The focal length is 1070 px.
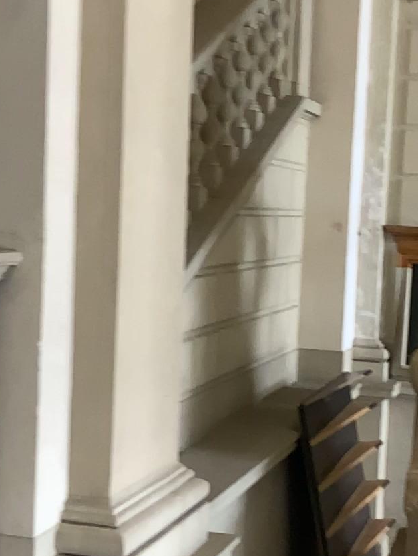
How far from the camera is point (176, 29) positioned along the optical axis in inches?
123

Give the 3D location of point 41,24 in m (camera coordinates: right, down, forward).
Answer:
(-0.45, -0.68, 2.94)

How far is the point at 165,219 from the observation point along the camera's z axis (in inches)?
126

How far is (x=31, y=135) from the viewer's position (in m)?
2.97

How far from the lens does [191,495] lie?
12.8 ft

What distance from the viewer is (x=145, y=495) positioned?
3.41 metres

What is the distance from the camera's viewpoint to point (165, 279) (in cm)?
324

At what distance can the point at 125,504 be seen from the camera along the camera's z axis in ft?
10.4

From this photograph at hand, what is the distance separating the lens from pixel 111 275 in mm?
3125

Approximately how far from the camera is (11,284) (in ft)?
9.86
